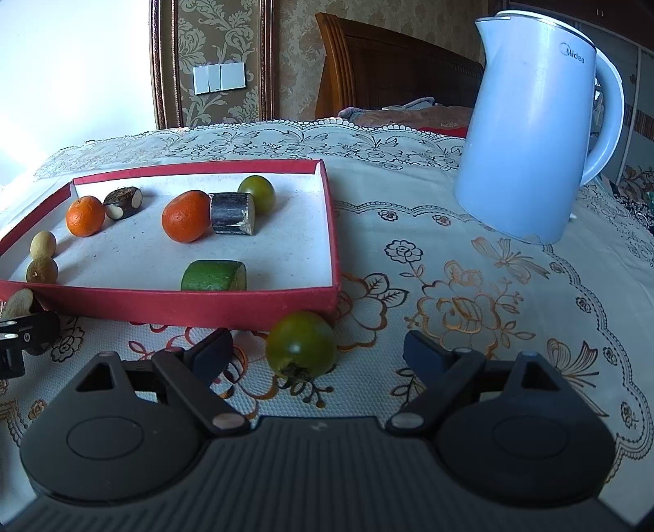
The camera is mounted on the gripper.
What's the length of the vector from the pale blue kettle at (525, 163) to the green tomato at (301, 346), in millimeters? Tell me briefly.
Roughly 260 millimeters.
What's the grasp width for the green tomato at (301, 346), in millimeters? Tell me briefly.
About 32 millimeters across.
